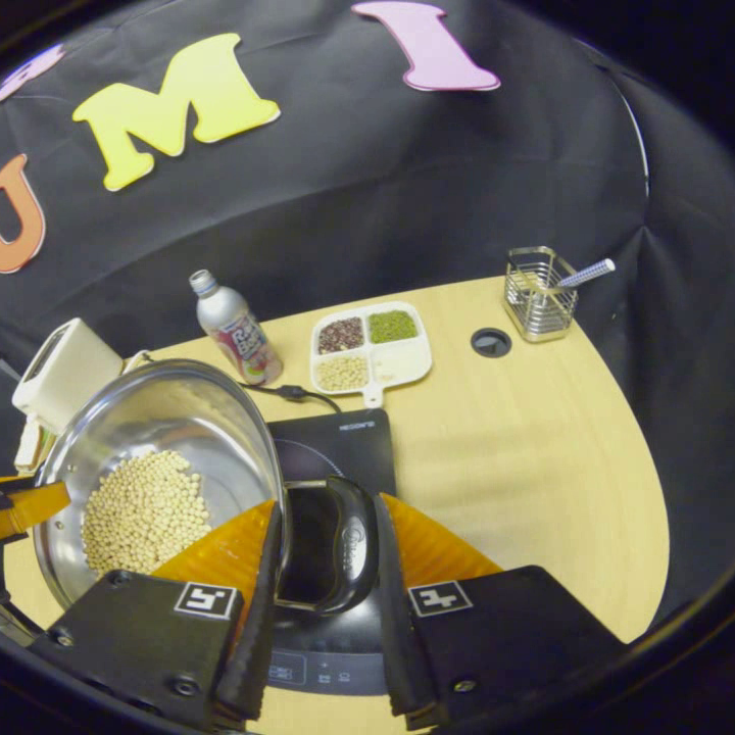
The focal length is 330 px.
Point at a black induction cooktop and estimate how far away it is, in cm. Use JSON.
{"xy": [329, 445], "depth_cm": 31.3}
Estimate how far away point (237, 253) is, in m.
0.584
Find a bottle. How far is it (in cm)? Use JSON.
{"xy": [229, 323], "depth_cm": 37.9}
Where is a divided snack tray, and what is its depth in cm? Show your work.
Pixel: (396, 360)
Opposite edges: (310, 369), (428, 344)
Size in pixels = √((428 − 310)² + (369 − 344)²) = 121 px
Physical size ≈ 16.0 cm
Depth = focal length × physical size ÷ size in pixels = 330 × 16.0 ÷ 121 = 43.6 cm
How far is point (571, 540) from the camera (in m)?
0.197
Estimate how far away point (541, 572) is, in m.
0.061
